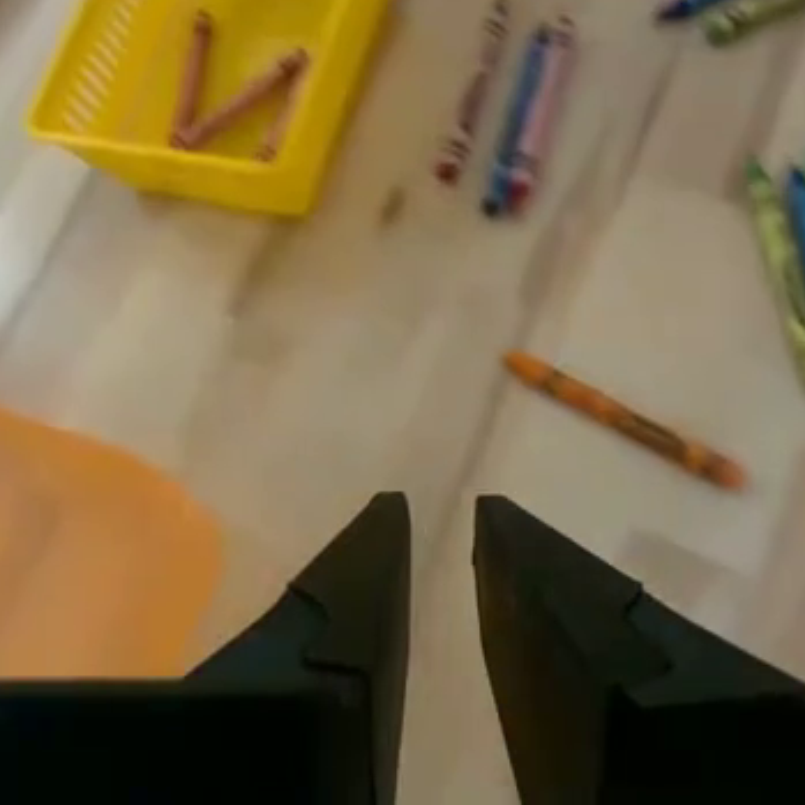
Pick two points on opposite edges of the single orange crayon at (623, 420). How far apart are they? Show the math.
Physical size: about 9.1 cm
Opposite edges: (504, 357), (743, 483)
Apparent size = sqrt((743 - 504)^2 + (483 - 357)^2) = 270 px
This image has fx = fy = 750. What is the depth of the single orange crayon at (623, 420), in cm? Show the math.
Depth = focal length * physical size / apparent size = 750 * 9.1 / 270 = 25.3 cm
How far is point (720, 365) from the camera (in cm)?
26.3
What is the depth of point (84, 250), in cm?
33.3
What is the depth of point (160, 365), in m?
0.31
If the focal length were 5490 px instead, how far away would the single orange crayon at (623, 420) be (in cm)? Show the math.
Depth = focal length * physical size / apparent size = 5490 * 9.1 / 270 = 185.0 cm
